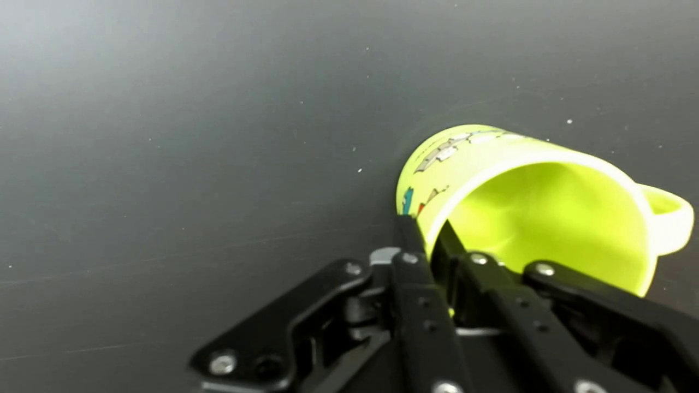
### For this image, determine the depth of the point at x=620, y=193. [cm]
14.8 cm.

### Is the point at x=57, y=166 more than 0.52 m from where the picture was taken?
No.

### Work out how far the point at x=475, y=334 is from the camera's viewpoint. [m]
0.096 m.

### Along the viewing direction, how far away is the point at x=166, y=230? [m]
0.250 m.

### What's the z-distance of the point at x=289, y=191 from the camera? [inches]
9.5 in.

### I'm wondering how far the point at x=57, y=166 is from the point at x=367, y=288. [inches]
8.8 in.

